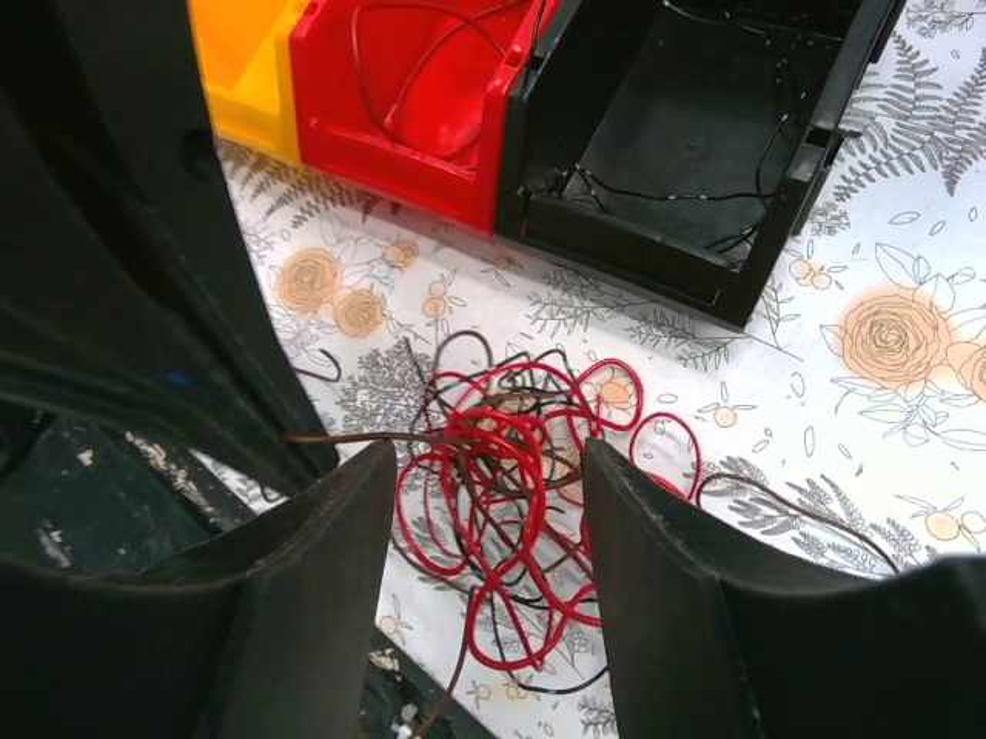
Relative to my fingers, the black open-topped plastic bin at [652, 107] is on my right.
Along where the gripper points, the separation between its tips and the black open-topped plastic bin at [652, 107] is 225 mm.
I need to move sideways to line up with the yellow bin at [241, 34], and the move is 162 mm to the left.
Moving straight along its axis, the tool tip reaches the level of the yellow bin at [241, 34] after 331 mm.
